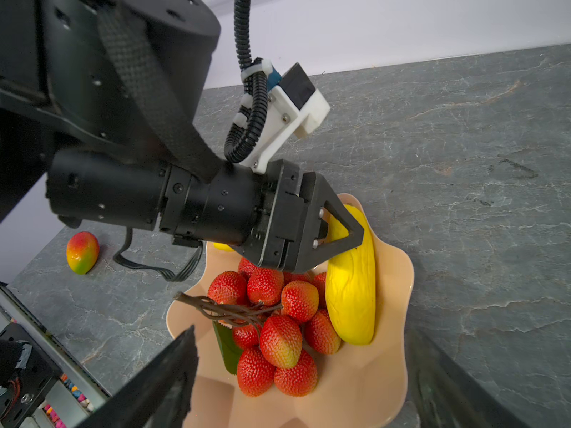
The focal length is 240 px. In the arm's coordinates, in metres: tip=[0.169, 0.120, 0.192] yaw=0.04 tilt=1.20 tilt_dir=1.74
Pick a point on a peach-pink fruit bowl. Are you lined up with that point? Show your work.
Peach-pink fruit bowl: pixel (362, 389)
Where the gripper would land if lowered straight down: (353, 387)
Error right in the picture ≈ 0.009 m
Error up in the picture ≈ -0.002 m
Picture right, in the arm's axes = (cos(yaw), sin(yaw)) = (cos(0.04), sin(0.04)) = (0.999, 0.040)
Picture up, in the arm's axes = (-sin(yaw), cos(yaw)) = (-0.040, 0.999)
Move = error right · picture right + error up · picture up = 0.009 · (0.999, 0.040) + (-0.002) · (-0.040, 0.999) = (0.009, -0.002) m
Goal = tip + move = (0.169, 0.120) + (0.009, -0.002) = (0.178, 0.118) m
Distance to move = √(0.009² + (-0.002)²) = 0.009 m
Lined up (within 0.02 m)? 0.009 < 0.02, so yes
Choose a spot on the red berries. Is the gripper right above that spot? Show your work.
Red berries: pixel (280, 315)
Where the gripper would land if lowered straight down: (353, 387)
Error right in the picture ≈ -0.051 m
Error up in the picture ≈ 0.049 m
Picture right, in the arm's axes = (cos(yaw), sin(yaw)) = (cos(0.04), sin(0.04)) = (0.999, 0.040)
Picture up, in the arm's axes = (-sin(yaw), cos(yaw)) = (-0.040, 0.999)
Move = error right · picture right + error up · picture up = -0.051 · (0.999, 0.040) + 0.049 · (-0.040, 0.999) = (-0.053, 0.047) m
Goal = tip + move = (0.169, 0.120) + (-0.053, 0.047) = (0.116, 0.167) m
Distance to move = √((-0.053)² + 0.047²) = 0.071 m
Lined up (within 0.02 m)? 0.071 ≥ 0.02, so no
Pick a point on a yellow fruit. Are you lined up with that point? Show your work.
Yellow fruit: pixel (351, 293)
Where the gripper would land if lowered straight down: (353, 387)
Error right in the picture ≈ 0.014 m
Error up in the picture ≈ 0.058 m
Picture right, in the arm's axes = (cos(yaw), sin(yaw)) = (cos(0.04), sin(0.04)) = (0.999, 0.040)
Picture up, in the arm's axes = (-sin(yaw), cos(yaw)) = (-0.040, 0.999)
Move = error right · picture right + error up · picture up = 0.014 · (0.999, 0.040) + 0.058 · (-0.040, 0.999) = (0.012, 0.059) m
Goal = tip + move = (0.169, 0.120) + (0.012, 0.059) = (0.181, 0.179) m
Distance to move = √(0.012² + 0.059²) = 0.060 m
Lined up (within 0.02 m)? 0.060 ≥ 0.02, so no
